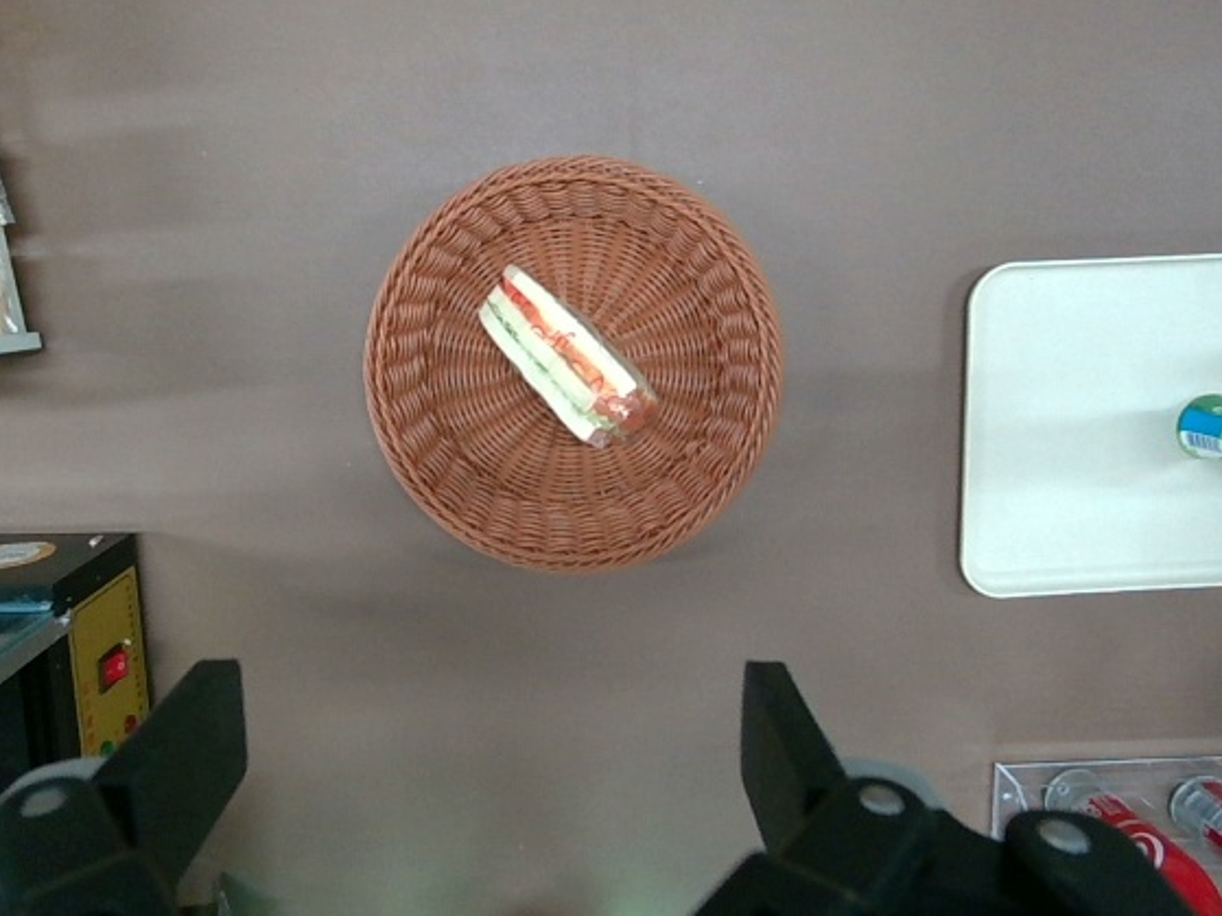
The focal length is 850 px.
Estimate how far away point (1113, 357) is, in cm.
62.6
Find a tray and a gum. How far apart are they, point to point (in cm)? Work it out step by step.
Tray: pixel (1083, 436), depth: about 63.5 cm
Gum: pixel (1218, 431), depth: about 58.9 cm
Offset in the image plane: about 6.7 cm
Depth offset = 63.5 - 58.9 = 4.6 cm
Distance = sqrt(offset in the image plane^2 + depth offset^2) = sqrt(6.7^2 + 4.6^2) = 8.1 cm
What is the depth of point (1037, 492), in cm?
63.9
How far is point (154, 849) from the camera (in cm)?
11.0
